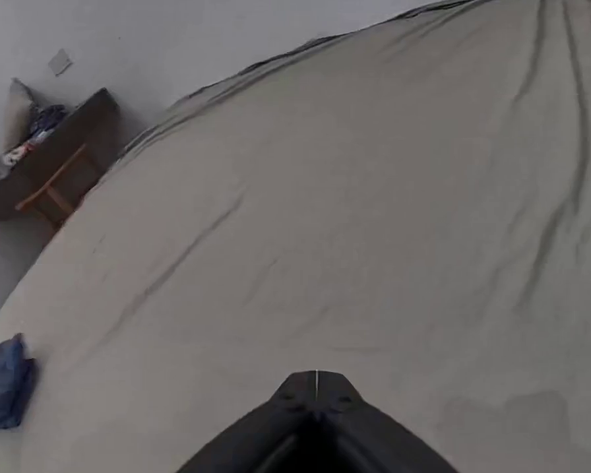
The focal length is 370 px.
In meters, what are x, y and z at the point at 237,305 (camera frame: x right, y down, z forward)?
(-0.074, 0.087, 0.467)

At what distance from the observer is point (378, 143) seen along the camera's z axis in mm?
578

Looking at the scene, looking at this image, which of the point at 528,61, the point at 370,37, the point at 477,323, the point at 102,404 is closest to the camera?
the point at 477,323

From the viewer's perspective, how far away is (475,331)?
302mm

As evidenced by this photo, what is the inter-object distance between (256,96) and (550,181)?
87.4 centimetres

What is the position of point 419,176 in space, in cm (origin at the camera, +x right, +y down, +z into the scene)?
(16.6, -8.0, 47.8)

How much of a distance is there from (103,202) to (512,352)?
1.111 meters

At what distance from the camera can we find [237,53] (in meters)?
1.299

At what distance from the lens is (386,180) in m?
0.504

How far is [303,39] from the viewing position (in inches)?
47.17

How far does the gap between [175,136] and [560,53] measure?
107.4 cm

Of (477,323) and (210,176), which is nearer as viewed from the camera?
(477,323)

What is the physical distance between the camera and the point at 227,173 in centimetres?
75.4

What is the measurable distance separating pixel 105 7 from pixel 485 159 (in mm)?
1569

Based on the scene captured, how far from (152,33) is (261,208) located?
1177 millimetres

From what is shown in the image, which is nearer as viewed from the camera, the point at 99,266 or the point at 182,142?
the point at 99,266

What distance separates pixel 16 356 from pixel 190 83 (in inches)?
49.18

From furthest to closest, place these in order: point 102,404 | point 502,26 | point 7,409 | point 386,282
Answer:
point 502,26 → point 7,409 → point 102,404 → point 386,282

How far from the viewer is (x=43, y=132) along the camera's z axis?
1.375 metres

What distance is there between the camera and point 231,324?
0.447m

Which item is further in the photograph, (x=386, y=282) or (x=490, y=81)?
(x=490, y=81)

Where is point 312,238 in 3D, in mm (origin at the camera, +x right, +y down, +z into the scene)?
(22, 3, 490)

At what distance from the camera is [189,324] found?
48.0 centimetres
